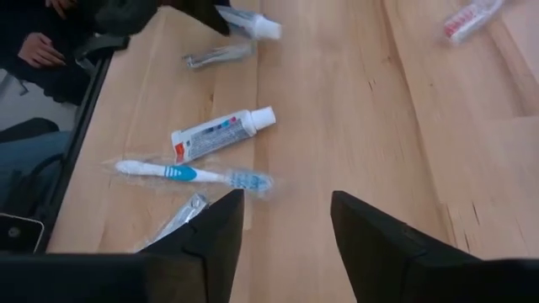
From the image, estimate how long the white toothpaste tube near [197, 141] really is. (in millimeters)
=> 99 mm
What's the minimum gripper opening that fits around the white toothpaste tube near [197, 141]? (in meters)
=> 0.03 m
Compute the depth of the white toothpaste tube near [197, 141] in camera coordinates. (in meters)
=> 0.25 m
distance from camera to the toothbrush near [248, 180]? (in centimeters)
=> 21 cm
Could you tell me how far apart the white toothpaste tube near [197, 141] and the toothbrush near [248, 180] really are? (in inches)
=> 3 in
